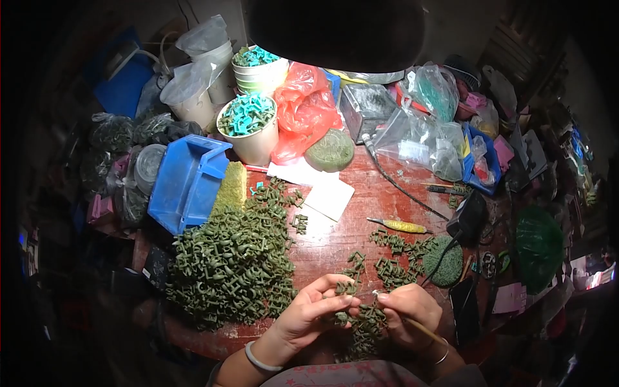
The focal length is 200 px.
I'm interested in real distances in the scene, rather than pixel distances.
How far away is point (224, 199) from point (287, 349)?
28.1 cm

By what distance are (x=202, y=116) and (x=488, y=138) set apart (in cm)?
81.7

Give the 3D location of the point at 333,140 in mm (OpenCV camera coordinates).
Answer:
(30, -131, 404)

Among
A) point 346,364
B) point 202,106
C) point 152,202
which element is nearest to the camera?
point 346,364

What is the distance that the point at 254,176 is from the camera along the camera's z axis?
0.41 meters

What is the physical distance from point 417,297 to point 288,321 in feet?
0.56

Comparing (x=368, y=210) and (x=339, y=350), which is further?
(x=368, y=210)

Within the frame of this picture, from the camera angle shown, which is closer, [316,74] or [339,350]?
[339,350]

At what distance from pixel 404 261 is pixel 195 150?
1.539ft

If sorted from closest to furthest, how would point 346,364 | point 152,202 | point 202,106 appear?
point 346,364 → point 152,202 → point 202,106

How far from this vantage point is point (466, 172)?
39.3 cm

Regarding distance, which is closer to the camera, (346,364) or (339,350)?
(346,364)

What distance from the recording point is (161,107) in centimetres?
36.4

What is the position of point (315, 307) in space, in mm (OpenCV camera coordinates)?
(-5, 135, 232)

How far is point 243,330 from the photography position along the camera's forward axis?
0.960ft

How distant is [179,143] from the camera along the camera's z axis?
0.986 ft

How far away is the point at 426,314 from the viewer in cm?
18.6

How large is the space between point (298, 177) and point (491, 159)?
556 mm

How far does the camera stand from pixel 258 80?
312mm

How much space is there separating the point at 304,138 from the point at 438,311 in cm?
38.8

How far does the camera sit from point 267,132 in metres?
0.33

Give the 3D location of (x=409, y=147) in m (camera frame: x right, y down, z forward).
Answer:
(0.213, -0.130, 0.421)

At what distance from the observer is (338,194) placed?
15.53 inches
